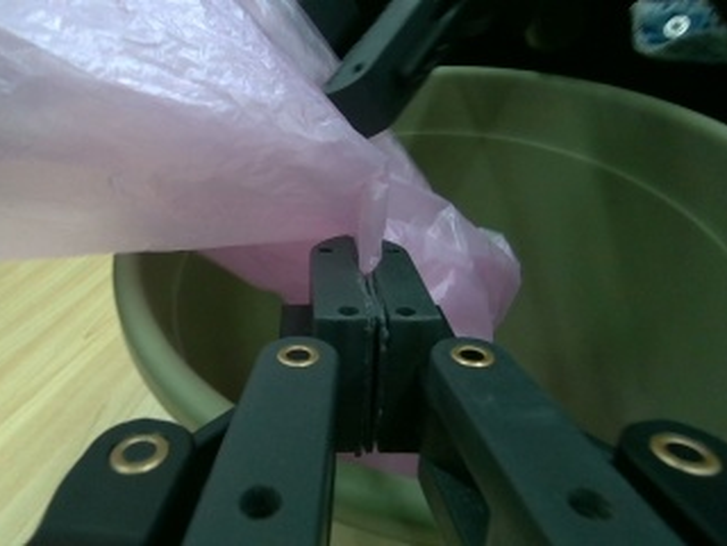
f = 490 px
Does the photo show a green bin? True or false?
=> true
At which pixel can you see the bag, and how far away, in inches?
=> (x=62, y=137), 3 inches
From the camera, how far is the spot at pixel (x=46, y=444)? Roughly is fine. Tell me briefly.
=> Maybe 12 inches.
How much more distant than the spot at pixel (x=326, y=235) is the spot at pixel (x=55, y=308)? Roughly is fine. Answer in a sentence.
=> The gap is 11 inches.
